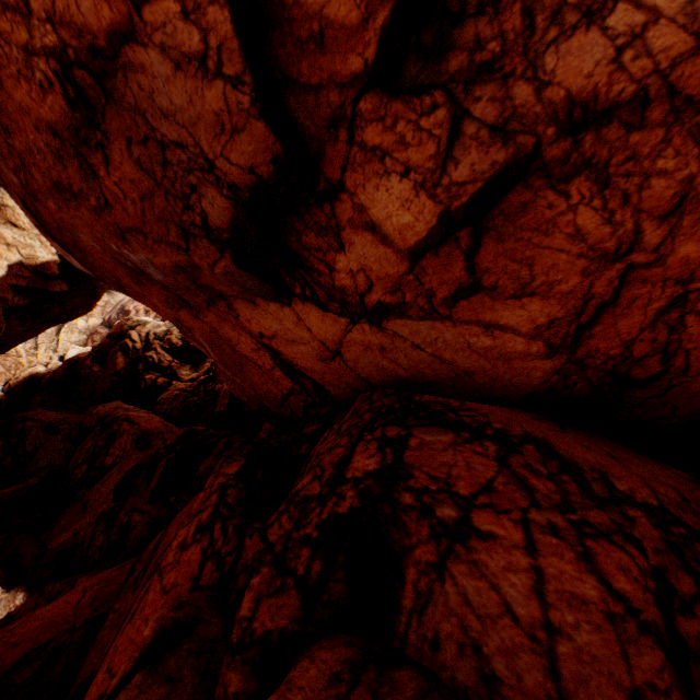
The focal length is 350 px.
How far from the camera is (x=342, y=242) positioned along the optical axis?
6.03m

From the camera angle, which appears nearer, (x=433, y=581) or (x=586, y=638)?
(x=586, y=638)

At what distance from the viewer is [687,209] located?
4043 mm

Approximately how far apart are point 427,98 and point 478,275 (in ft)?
8.22

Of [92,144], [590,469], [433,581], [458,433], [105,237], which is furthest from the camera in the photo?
[105,237]

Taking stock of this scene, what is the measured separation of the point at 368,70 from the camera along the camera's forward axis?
4.34m

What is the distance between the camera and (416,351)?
6.92m

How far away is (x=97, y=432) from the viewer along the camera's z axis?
25.3 m

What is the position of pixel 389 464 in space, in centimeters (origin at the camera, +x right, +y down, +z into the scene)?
(53, 153, 468)

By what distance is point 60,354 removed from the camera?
41.9 meters

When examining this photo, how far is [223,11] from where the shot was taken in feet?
14.2

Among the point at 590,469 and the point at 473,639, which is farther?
the point at 590,469

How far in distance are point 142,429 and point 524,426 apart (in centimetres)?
2651

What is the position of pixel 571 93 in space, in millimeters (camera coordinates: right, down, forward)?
(2434, -2818, 3846)

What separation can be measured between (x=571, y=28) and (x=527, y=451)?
4695mm

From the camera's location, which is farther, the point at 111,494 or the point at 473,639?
the point at 111,494

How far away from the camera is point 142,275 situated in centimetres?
912

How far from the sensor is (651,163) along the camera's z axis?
391 centimetres

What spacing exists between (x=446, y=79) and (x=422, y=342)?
4.04 m

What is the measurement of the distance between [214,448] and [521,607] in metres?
19.2

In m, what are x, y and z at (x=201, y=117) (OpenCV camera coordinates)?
(-2.20, -3.45, 5.19)

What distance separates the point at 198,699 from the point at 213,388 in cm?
3120

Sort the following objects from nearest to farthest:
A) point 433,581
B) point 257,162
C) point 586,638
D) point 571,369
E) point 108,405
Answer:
point 586,638
point 433,581
point 257,162
point 571,369
point 108,405
